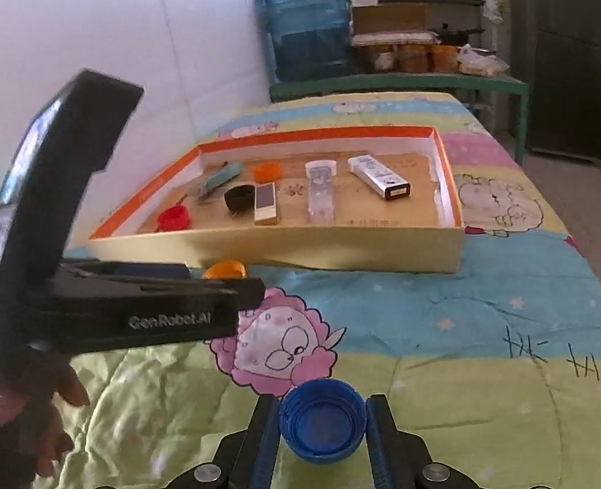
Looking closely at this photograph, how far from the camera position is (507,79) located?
0.91 m

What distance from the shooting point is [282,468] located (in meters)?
0.13

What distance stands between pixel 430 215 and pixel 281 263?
12.4 cm

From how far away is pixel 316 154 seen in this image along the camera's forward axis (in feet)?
1.38

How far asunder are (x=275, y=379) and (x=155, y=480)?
78mm

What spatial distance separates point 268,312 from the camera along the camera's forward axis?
207mm

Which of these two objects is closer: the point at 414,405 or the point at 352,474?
the point at 352,474

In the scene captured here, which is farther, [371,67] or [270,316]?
[371,67]

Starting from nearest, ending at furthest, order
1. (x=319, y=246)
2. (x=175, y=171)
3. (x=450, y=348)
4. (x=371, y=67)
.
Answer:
(x=450, y=348), (x=319, y=246), (x=175, y=171), (x=371, y=67)

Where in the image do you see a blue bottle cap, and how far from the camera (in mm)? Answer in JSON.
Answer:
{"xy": [323, 428], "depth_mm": 112}

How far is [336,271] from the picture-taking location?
0.23 metres

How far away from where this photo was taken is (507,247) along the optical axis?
0.22 m

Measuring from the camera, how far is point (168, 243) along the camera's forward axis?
25.3cm

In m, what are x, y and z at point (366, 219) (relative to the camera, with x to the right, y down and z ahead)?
(0.051, -0.020, 0.276)

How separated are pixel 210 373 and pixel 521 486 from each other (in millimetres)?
160

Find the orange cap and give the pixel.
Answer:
(225, 269)

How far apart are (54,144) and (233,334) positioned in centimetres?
10.4

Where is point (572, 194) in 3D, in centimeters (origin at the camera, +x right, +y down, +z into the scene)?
(126.2, -30.4, 132.4)

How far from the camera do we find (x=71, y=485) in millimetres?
124

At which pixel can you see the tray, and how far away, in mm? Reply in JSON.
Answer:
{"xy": [332, 249], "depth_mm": 223}
